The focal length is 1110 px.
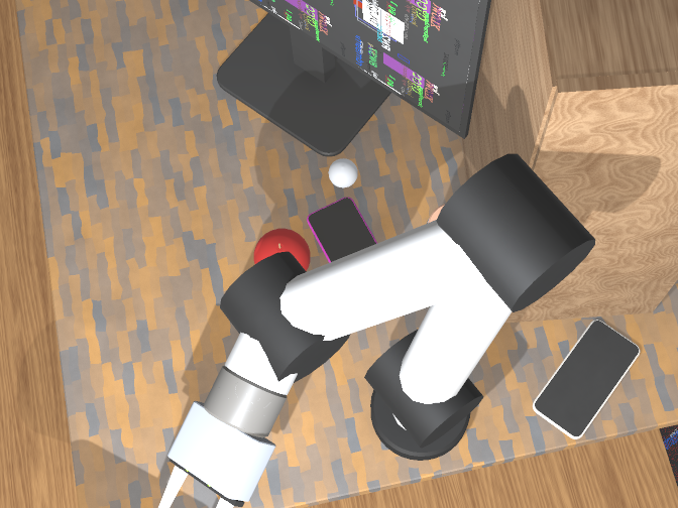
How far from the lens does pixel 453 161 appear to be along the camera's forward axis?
152.6 cm

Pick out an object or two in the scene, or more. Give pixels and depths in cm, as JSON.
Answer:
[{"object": "phone", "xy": [586, 379], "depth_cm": 140.2}, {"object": "monitor", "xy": [372, 41], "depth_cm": 134.3}, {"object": "ball", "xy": [343, 172], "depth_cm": 148.3}]

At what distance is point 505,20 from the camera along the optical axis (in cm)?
107.7

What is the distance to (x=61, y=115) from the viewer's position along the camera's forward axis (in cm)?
157.0

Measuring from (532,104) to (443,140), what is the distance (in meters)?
0.574

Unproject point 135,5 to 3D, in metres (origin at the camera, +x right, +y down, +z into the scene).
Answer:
(-0.298, -0.365, 1.631)

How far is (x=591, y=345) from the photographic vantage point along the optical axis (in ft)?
4.653

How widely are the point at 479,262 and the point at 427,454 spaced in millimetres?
465

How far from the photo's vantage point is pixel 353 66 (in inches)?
56.47

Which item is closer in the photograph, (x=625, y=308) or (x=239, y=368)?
(x=239, y=368)

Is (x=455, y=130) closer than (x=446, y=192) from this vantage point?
Yes

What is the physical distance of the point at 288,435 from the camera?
4.583 feet

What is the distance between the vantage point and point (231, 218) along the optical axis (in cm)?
150.6

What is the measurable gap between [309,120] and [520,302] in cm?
66.6

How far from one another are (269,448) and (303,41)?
61.3 centimetres

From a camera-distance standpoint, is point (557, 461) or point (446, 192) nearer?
point (446, 192)

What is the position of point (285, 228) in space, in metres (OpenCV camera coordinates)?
(-0.073, -0.035, 1.498)

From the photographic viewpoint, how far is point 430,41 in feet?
4.107
